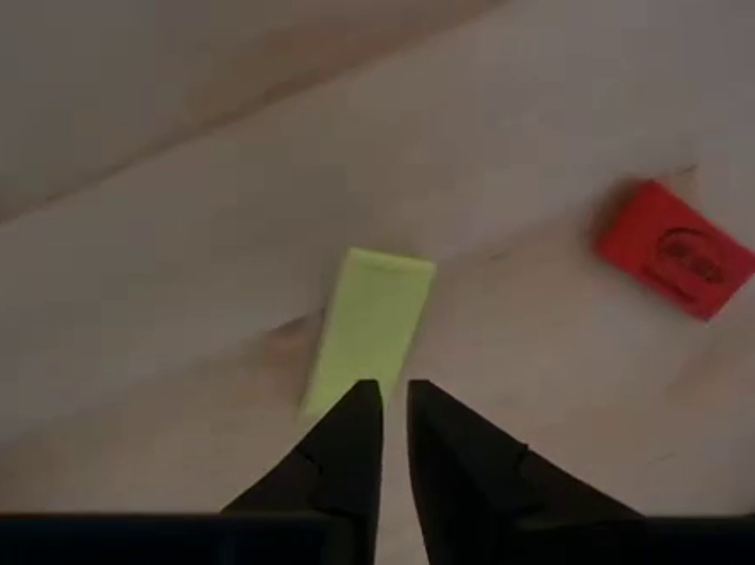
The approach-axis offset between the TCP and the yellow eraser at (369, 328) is 3.4 cm.
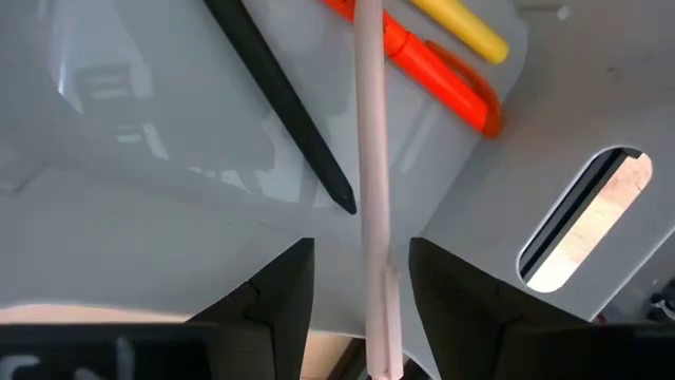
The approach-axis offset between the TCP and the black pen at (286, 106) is 3.0 cm.
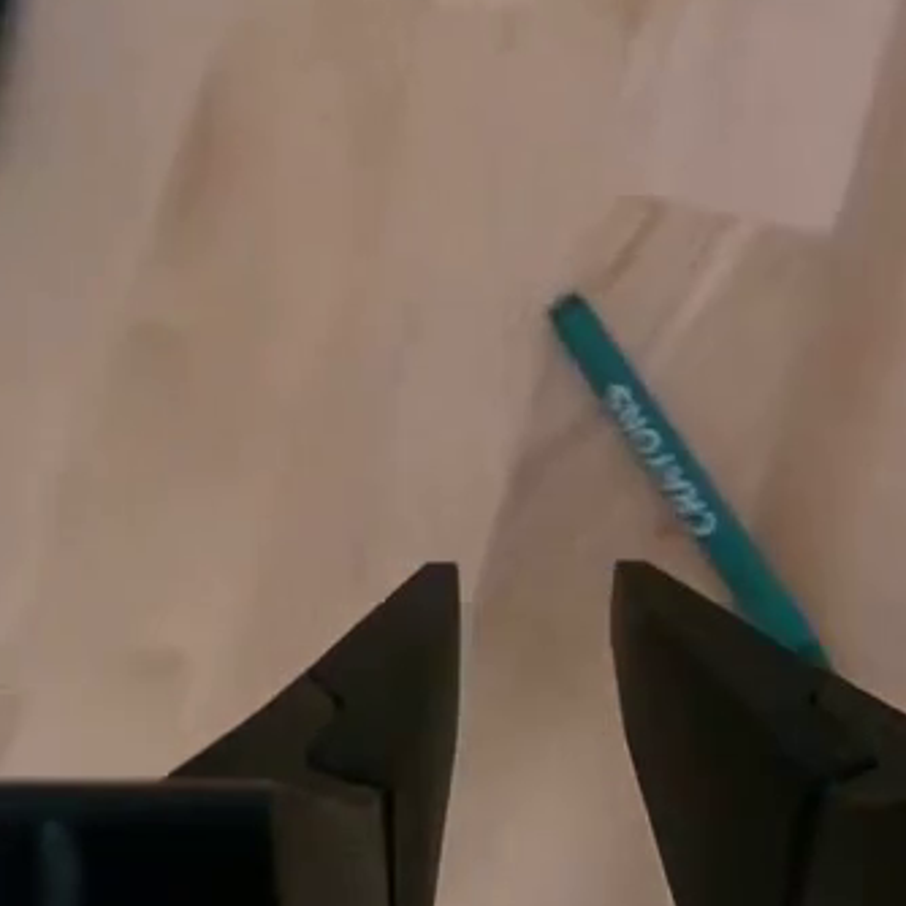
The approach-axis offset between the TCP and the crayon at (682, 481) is 5.1 cm.
